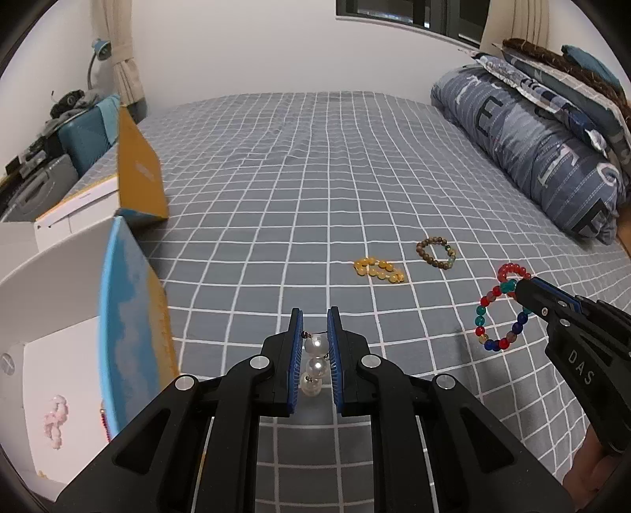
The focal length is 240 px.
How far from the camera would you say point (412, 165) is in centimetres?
52.4

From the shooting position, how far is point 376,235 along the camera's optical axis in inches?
13.06

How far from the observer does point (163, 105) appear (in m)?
0.864

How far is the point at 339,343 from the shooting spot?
3.43 inches

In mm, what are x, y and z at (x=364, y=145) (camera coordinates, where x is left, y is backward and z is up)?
(-139, -598, 307)

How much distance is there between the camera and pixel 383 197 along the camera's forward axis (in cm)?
41.3

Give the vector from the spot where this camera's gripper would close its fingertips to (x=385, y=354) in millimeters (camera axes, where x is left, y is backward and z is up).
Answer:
(-68, -78, -55)

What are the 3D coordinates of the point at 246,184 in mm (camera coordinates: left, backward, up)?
(129, -440, 143)

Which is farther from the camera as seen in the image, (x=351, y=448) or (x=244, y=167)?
(x=244, y=167)

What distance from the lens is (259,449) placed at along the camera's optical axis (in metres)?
0.149

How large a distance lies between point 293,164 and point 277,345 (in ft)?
1.574

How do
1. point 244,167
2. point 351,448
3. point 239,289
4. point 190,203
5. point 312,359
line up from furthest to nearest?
point 244,167 → point 190,203 → point 239,289 → point 351,448 → point 312,359

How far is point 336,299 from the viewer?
0.830 feet

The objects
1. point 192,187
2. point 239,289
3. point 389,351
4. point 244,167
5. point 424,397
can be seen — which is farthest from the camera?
point 244,167

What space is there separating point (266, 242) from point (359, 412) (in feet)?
0.903

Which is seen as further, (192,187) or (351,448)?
(192,187)

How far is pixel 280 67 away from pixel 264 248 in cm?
94.6

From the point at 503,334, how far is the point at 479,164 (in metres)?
0.614

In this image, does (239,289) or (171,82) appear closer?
(239,289)

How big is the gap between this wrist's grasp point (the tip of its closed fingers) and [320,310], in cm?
11.4

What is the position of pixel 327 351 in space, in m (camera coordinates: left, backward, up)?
(-0.007, -0.114, -0.046)

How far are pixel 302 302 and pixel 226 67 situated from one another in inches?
43.35

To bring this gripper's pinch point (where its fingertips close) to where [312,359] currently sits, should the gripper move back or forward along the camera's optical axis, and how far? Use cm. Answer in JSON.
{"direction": "back", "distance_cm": 1.8}

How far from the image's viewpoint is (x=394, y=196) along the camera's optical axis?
0.419 metres

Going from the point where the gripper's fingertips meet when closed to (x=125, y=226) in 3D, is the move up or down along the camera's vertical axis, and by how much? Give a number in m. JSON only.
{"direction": "up", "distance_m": 0.063}

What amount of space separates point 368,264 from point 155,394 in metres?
0.260

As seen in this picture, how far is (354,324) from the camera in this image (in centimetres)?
23.2
